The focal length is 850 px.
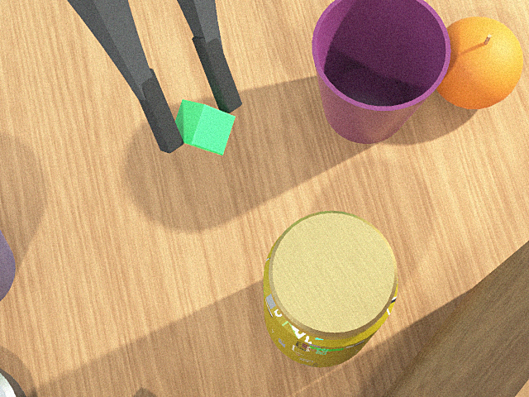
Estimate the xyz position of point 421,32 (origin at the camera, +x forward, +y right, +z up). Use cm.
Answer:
(55.7, 10.3, 10.9)

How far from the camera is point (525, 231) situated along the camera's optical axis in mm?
588

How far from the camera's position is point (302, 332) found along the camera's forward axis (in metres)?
0.46

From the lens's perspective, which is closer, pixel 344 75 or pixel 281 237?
pixel 281 237

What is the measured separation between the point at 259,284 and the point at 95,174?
0.14m

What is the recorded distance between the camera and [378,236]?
453 mm

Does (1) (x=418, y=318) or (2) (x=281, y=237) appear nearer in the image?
(2) (x=281, y=237)

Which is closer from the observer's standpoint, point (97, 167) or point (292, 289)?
point (292, 289)

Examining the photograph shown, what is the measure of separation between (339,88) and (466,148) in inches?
3.97

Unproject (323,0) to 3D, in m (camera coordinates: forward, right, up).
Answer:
(0.641, 0.045, 0.149)

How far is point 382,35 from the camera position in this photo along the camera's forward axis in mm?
583

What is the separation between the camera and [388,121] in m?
0.54

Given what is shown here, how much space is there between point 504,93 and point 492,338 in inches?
13.25

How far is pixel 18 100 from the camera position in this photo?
61.8cm

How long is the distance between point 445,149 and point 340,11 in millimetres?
130

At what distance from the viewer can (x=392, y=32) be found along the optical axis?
0.58 m

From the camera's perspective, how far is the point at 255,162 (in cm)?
60.3
